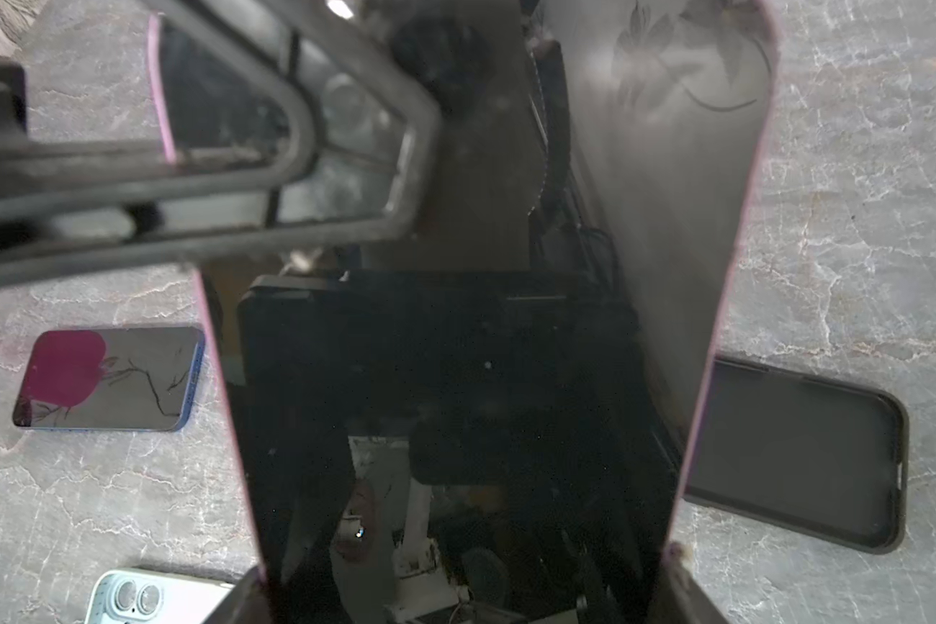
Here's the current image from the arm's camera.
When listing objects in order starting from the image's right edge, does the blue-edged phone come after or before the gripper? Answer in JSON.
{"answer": "after"}
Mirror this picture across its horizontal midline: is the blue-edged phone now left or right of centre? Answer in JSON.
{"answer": "left"}
